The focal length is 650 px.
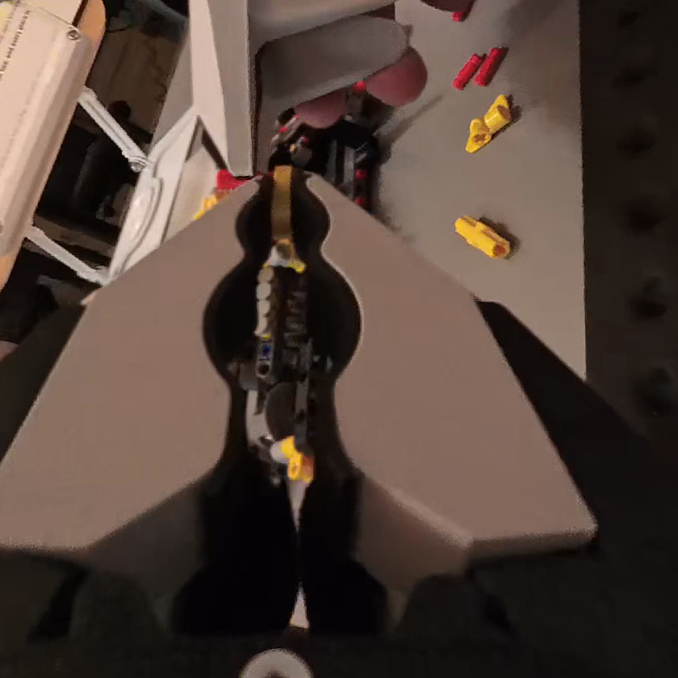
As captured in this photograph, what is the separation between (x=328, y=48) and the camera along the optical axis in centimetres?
18.0

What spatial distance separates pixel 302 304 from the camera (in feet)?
0.91

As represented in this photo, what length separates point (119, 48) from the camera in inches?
138.61

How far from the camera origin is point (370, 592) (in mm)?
206

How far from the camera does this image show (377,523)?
2.92 inches
